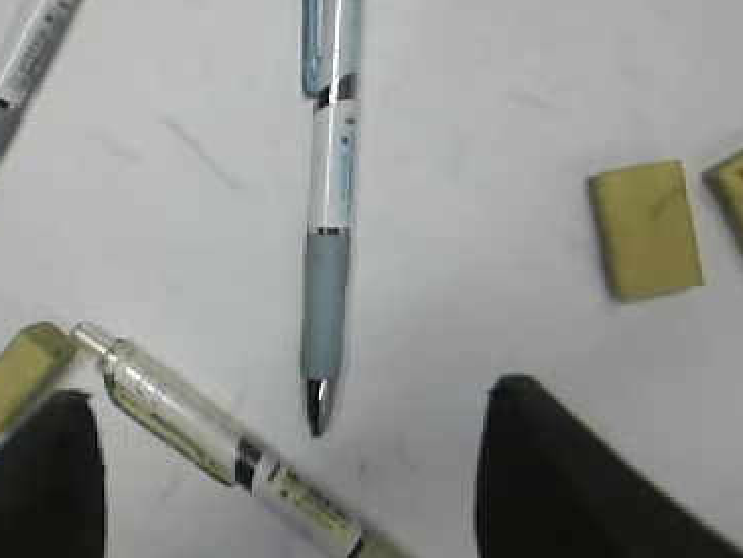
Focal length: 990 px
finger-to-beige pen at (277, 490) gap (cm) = 14.5
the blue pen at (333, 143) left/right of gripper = right
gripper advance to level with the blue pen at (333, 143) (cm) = 14.4
